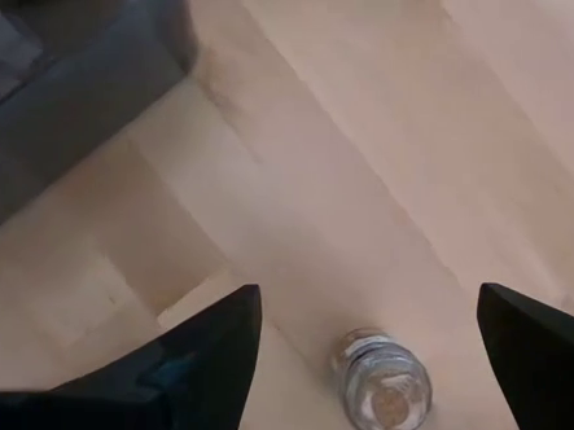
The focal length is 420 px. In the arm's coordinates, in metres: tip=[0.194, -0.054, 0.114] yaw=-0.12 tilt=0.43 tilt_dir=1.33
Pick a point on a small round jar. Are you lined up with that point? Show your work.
Small round jar: at (381, 384)
Where the gripper would land: (338, 276)
Error right in the image ≈ 0.014 m
Error up in the image ≈ -0.044 m
Image right, in the arm's axes = (cos(yaw), sin(yaw)) = (cos(-0.12), sin(-0.12)) = (0.993, -0.120)
Image up, in the arm's axes = (-sin(yaw), cos(yaw)) = (0.120, 0.993)
Move = error right × image right + error up × image up = 0.014 × (0.993, -0.120) + (-0.044) × (0.120, 0.993) = (0.009, -0.045) m
Target = tip + move = (0.194, -0.054) + (0.009, -0.045) = (0.203, -0.099) m
Length of the move = √(0.009² + (-0.045)²) = 0.046 m
Lined up (within 0.02 m)? 0.046 ≥ 0.02, so no
